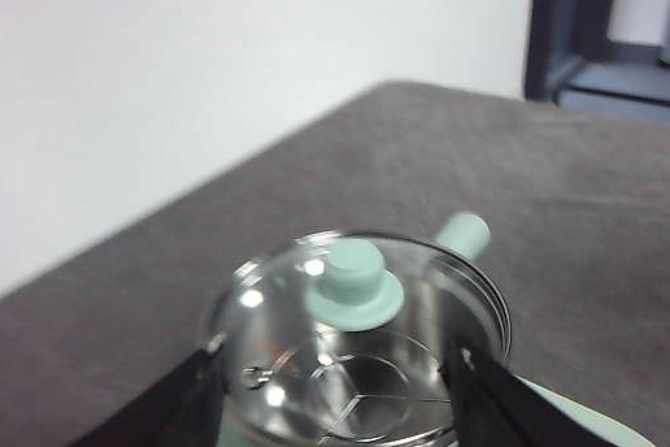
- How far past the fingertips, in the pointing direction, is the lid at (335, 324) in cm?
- Approx. 14.5 cm.
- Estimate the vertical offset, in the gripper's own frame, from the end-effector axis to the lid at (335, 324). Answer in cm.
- Down by 7.9 cm.
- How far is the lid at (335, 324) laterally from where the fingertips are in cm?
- Left by 0.1 cm.
